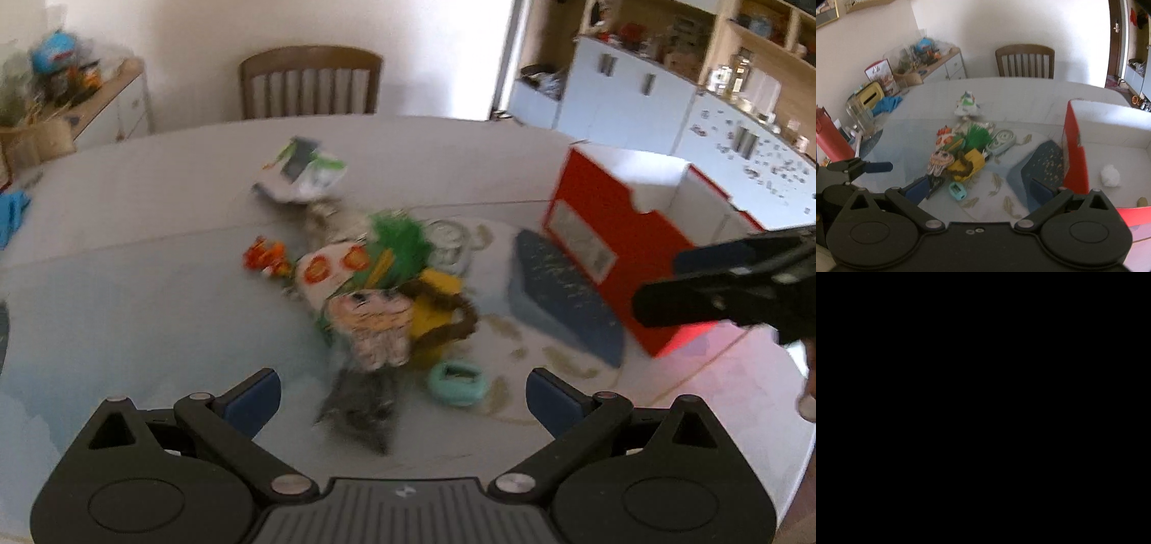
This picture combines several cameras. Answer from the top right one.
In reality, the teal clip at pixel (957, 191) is 29 millimeters wide.
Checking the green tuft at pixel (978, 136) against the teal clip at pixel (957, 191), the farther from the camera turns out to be the green tuft.
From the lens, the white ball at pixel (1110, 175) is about 218 millimeters away.
